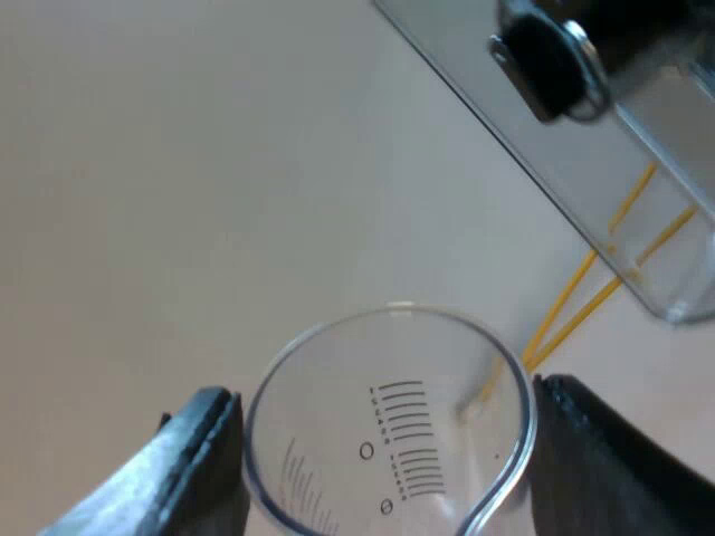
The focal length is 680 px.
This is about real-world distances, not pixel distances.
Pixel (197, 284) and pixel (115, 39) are 0.284 metres apart.
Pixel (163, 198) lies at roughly 0.771 metres from the camera.
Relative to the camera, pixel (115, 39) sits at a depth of 0.756 metres.
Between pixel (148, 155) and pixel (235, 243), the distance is 0.137 metres.
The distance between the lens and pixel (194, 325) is 0.784 metres.
